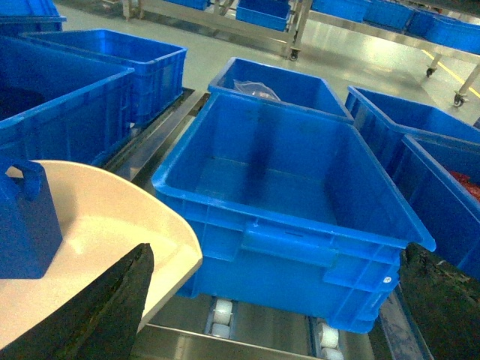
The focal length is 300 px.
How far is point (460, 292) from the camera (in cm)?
7.6
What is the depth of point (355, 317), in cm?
38.3
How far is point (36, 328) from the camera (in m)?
0.065
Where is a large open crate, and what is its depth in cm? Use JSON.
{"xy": [285, 203], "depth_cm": 64.6}
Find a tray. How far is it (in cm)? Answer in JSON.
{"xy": [113, 233], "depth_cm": 27.9}
